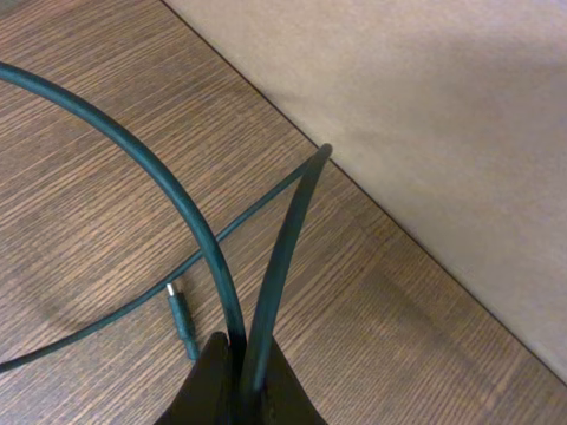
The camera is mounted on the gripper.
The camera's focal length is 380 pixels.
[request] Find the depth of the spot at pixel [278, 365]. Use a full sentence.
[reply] The spot at pixel [278, 365] sits 7.4 centimeters from the camera.
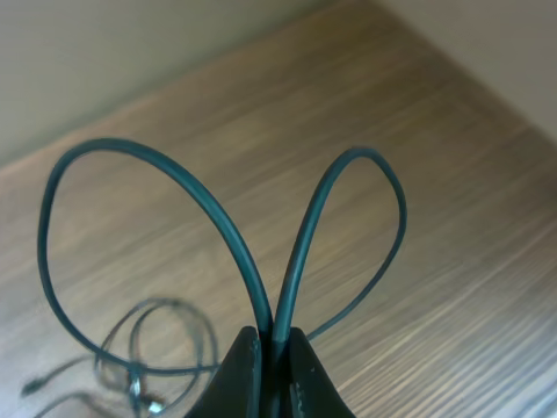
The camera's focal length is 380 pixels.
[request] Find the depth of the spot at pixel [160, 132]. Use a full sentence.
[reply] The spot at pixel [160, 132] sits 56.5 centimeters from the camera.
